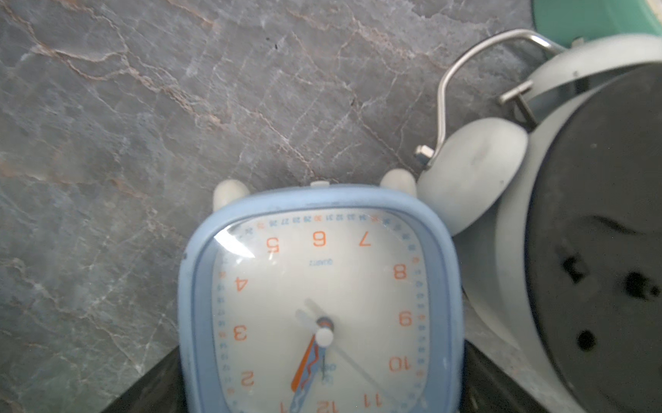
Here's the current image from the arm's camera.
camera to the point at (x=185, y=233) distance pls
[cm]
11.7 cm
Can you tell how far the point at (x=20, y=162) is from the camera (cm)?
11.2 cm
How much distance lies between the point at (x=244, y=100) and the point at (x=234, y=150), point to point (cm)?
2.3 cm
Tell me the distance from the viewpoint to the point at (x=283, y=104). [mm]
125 mm
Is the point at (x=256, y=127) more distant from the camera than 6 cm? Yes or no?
yes
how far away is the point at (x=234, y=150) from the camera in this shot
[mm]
121 mm
